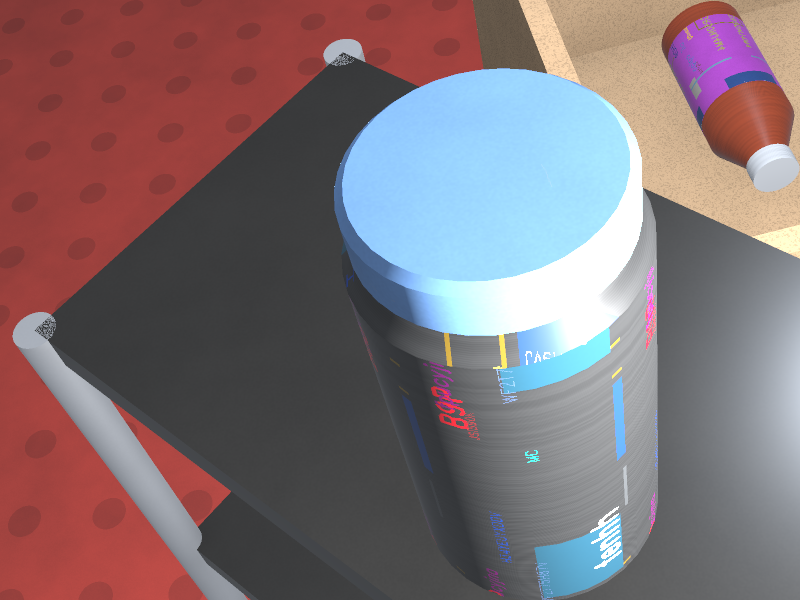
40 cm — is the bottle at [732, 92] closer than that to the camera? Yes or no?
no
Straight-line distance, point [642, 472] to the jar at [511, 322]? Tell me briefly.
Best guess: 8.1 cm.
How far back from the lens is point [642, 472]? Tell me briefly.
Looks like 26.7 cm.
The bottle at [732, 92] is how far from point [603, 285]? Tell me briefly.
Looks like 59.9 cm.
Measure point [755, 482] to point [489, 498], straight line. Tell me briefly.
roughly 9.3 cm
